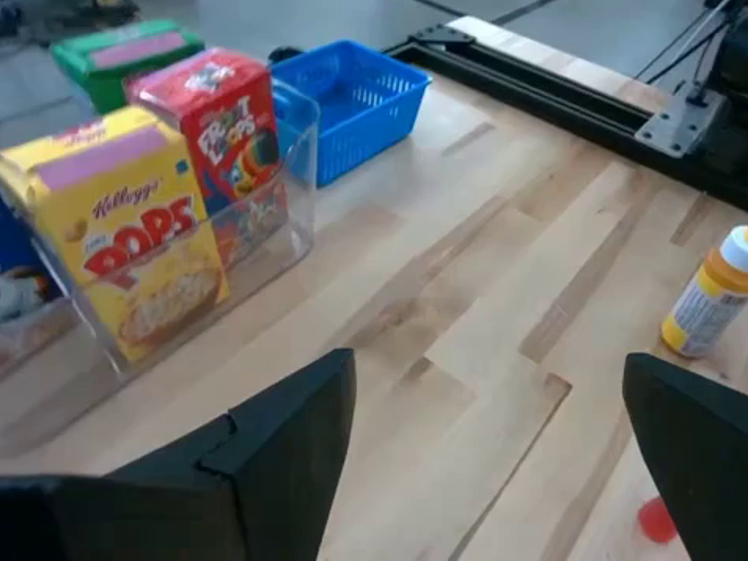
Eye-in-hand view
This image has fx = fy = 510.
<question>Give me the side offset to the yellow squeeze bottle, measured from the fingertips.
A. left by 156 millimeters
B. right by 156 millimeters</question>
<answer>B</answer>
<question>How far ahead, along the approach direction, is the yellow squeeze bottle from the gripper fingers?
A. 190 millimeters
B. 134 millimeters</question>
<answer>A</answer>
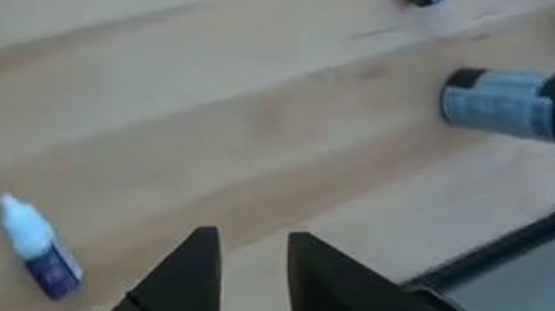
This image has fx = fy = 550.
<question>Give me the side offset to the tiny white-capped purple bottle seen at (42, 249), measured from the fingertips.
A. left by 78 millimeters
B. right by 78 millimeters</question>
<answer>A</answer>
<question>How far ahead, along the approach direction, is the tiny white-capped purple bottle seen at (42, 249) from the gripper fingers?
A. 56 millimeters
B. 102 millimeters</question>
<answer>B</answer>
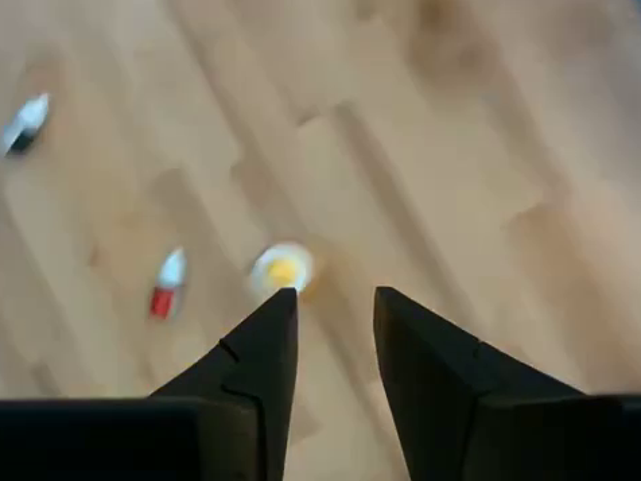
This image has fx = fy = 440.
<question>Give me the side offset to the yellow-capped bottle seen at (280, 270), measured from the fingertips.
A. left by 27 millimeters
B. right by 27 millimeters</question>
<answer>A</answer>
<question>How far ahead, along the approach direction, is the red-capped bottle seen at (166, 282) from the gripper fingers?
A. 367 millimeters
B. 180 millimeters</question>
<answer>B</answer>
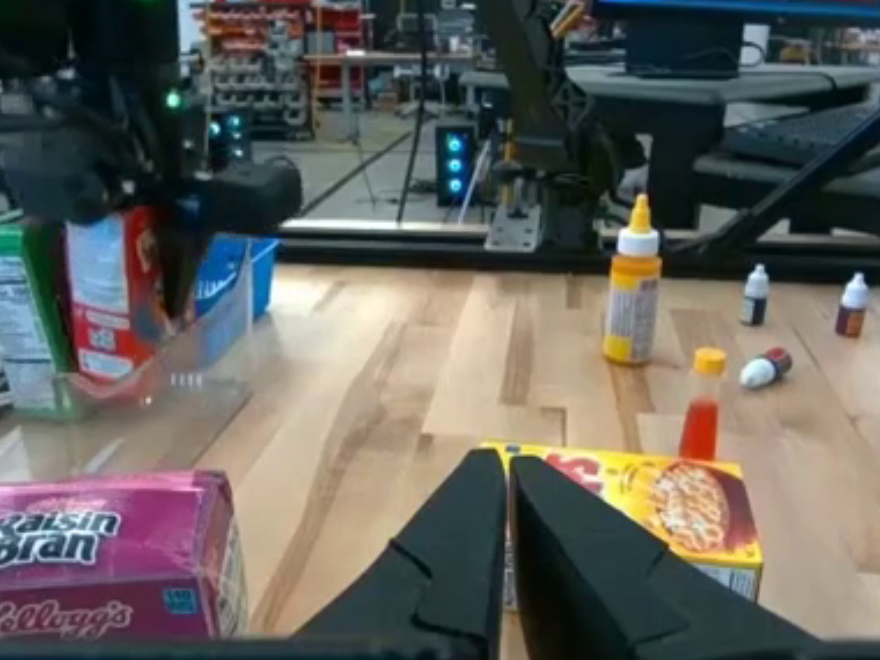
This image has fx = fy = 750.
<question>Give me the side offset to the red box seen at (110, 297), measured from the fingertips.
A. left by 205 millimeters
B. right by 205 millimeters</question>
<answer>A</answer>
<question>How far ahead, along the approach direction, is the green box seen at (17, 309) from the gripper fingers?
A. 57 millimeters
B. 187 millimeters
C. 337 millimeters
D. 103 millimeters</question>
<answer>C</answer>
